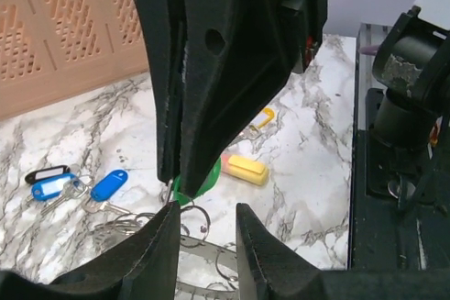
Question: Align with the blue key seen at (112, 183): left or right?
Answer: Hmm, left.

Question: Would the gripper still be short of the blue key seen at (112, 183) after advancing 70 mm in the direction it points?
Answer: yes

